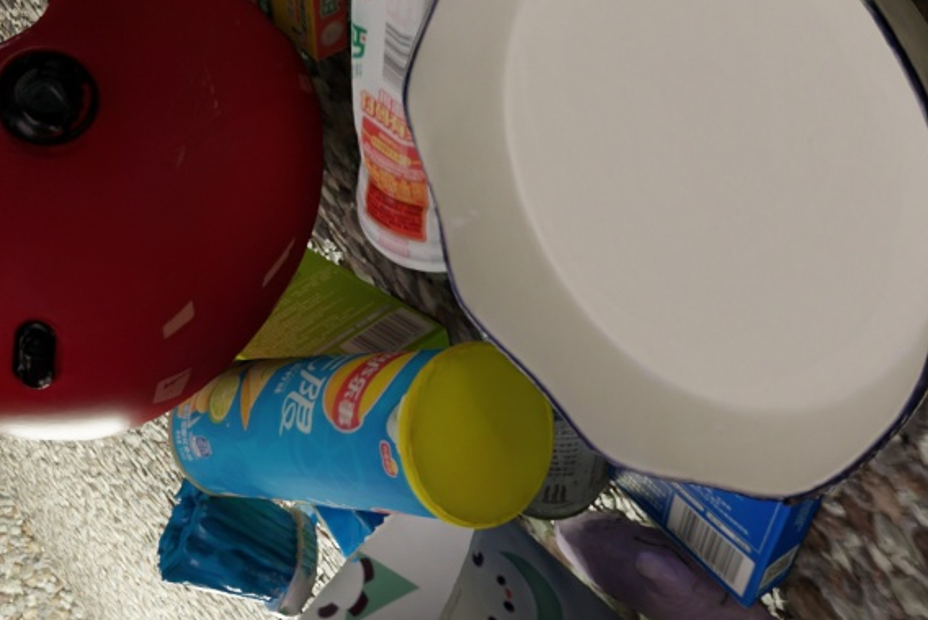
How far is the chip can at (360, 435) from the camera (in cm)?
65.3
